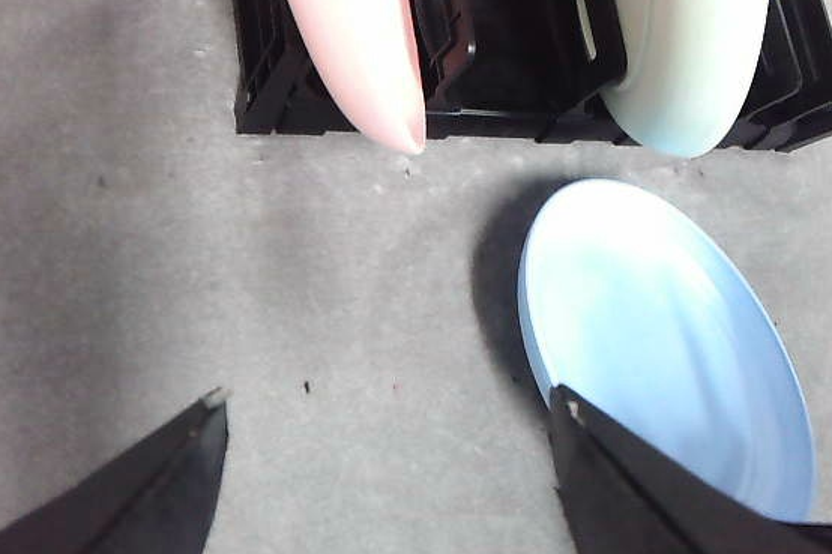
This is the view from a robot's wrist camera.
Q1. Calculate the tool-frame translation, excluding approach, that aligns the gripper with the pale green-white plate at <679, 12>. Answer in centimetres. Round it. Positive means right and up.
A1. [11, 6]

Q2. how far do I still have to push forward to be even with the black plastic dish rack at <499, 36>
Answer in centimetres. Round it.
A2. 30

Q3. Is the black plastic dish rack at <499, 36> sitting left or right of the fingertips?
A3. right

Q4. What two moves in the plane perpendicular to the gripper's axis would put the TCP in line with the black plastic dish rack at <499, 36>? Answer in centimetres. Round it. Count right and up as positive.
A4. [6, 5]

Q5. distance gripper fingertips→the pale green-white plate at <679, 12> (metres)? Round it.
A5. 0.21

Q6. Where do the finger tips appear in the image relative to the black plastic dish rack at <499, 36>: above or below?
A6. below

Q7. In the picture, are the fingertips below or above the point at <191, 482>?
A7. above

